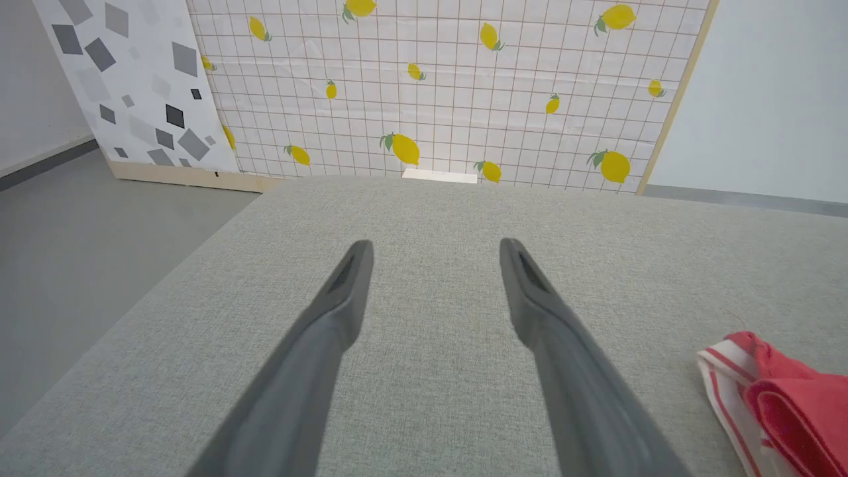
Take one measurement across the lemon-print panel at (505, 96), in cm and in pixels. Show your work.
Actual size ≈ 128.7 cm
Edges: (213, 96), (681, 96)
Size in the image = 681 - 213 = 468 px
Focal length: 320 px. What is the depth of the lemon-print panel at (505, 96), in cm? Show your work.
Distance = focal length · actual size / size in the image = 320 · 128.7 / 468 = 88.0 cm
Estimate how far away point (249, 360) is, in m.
0.223
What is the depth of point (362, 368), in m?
0.216
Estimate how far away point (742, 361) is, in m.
0.185
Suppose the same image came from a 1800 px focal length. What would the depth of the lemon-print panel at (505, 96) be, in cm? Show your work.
Distance = focal length · actual size / size in the image = 1800 · 128.7 / 468 = 495.0 cm
